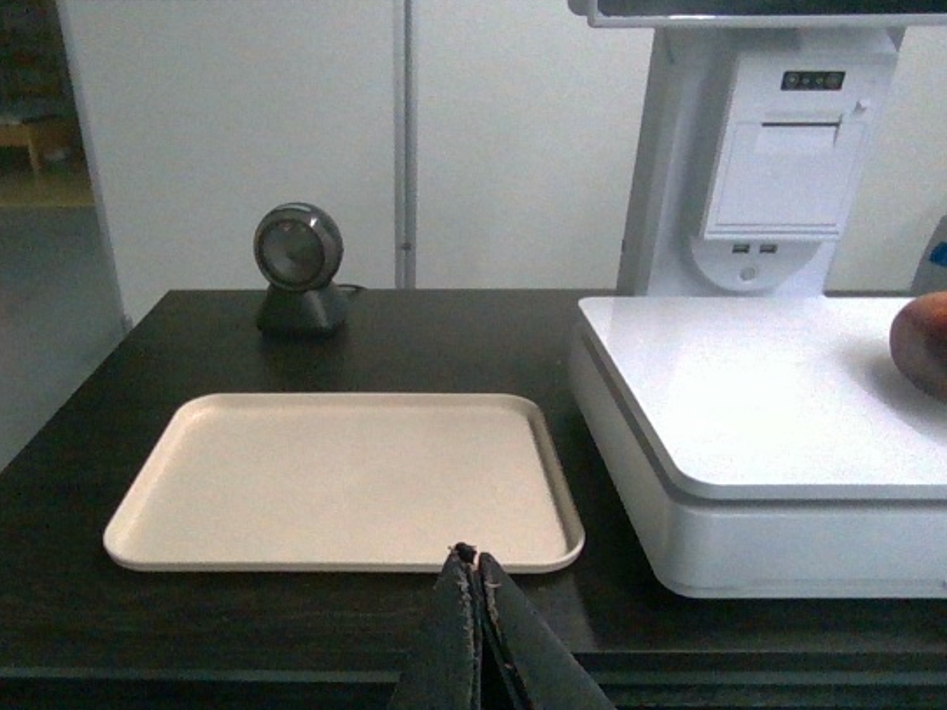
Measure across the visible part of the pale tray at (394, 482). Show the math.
Actual span ≈ 30.0 cm
Edge pixels: (135, 481), (565, 484)
Span in pixels = sqrt((565 - 135)^2 + (484 - 481)^2) = 430 px
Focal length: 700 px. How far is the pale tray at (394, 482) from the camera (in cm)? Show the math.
Distance from the camera = focal length * actual span / span in pixels = 700 * 30.0 / 430 = 48.8 cm
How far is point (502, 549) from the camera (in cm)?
43.5
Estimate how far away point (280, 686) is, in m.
0.377
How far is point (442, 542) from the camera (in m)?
0.444
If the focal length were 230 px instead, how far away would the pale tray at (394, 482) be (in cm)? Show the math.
Distance from the camera = focal length * actual span / span in pixels = 230 * 30.0 / 430 = 16.0 cm
